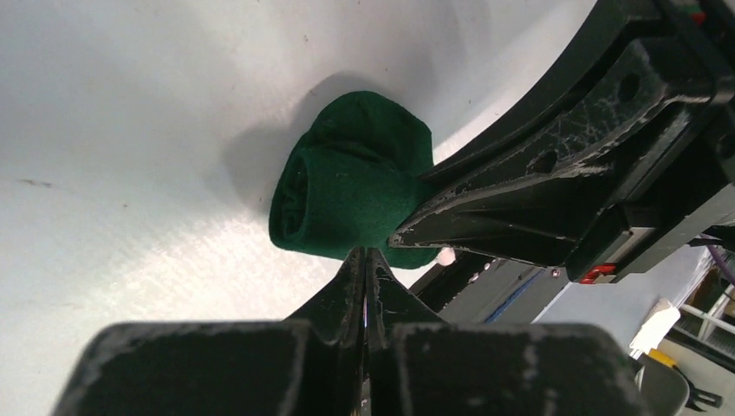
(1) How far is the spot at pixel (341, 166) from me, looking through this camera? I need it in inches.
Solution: The depth of the spot at pixel (341, 166) is 5.8 in.
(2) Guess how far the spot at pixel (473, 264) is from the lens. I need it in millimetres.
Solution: Measured from the camera, the spot at pixel (473, 264) is 282 mm away.
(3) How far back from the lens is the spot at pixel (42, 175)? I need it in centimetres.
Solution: From where the picture was taken, the spot at pixel (42, 175) is about 12.1 cm away.
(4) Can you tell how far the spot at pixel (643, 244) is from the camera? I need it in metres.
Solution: The depth of the spot at pixel (643, 244) is 0.133 m.
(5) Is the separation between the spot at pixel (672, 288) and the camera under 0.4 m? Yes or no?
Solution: No.
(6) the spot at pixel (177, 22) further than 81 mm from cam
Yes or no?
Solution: Yes.
